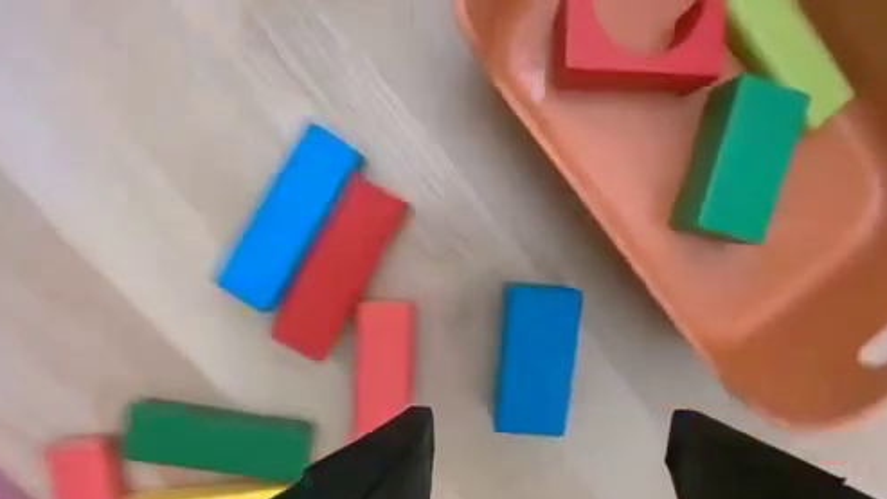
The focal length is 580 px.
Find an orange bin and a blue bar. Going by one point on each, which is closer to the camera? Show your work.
Orange bin: pixel (788, 271), depth ≈ 26.4 cm
Blue bar: pixel (538, 357), depth ≈ 23.5 cm
Depths: 23.5 < 26.4
Answer: blue bar
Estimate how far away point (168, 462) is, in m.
0.240
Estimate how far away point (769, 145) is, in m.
0.224
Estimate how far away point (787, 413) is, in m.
0.202
